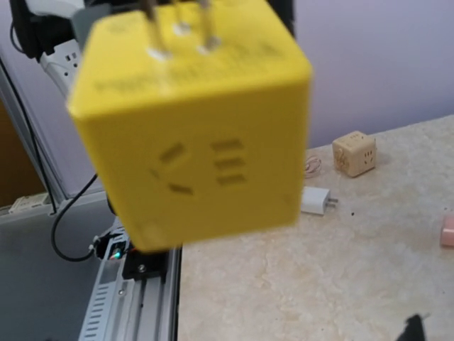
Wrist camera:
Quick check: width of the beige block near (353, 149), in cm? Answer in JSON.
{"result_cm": 7.6}

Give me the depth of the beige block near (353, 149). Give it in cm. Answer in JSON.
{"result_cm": 58.2}

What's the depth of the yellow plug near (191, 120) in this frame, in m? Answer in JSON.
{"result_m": 0.083}

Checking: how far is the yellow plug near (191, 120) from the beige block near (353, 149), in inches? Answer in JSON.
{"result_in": 21.6}

